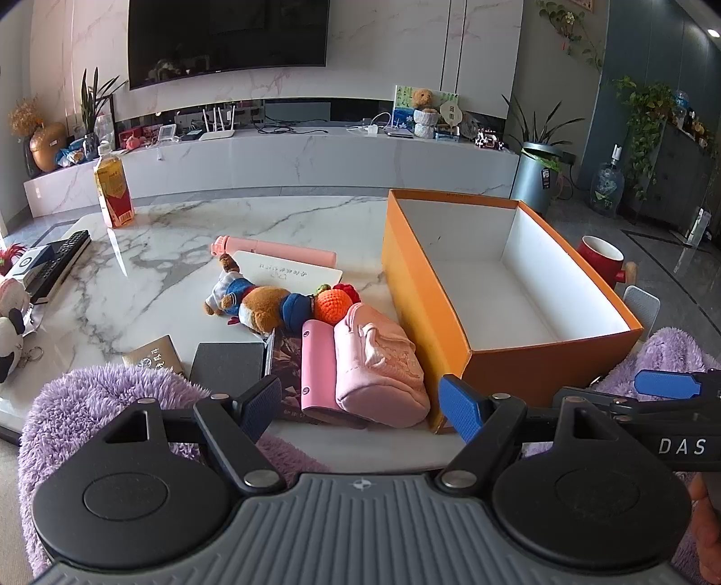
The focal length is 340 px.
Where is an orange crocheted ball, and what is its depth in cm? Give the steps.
Location: (332, 306)
Opposite edges: (320, 320), (341, 290)
Apparent size = sqrt((341 - 320)^2 + (320 - 290)^2) = 37 px
True size ≈ 3.8 cm
Distance = focal length * true size / apparent size = 340 * 3.8 / 37 = 34.9 cm
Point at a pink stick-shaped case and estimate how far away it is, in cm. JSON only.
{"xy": [280, 251], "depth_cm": 44.1}
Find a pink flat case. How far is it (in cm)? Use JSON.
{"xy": [318, 367], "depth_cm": 28.3}
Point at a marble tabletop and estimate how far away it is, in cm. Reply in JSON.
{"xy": [316, 216], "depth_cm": 60.7}
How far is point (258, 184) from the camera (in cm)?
174.0
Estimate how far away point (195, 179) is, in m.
1.664
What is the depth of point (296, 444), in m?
0.270
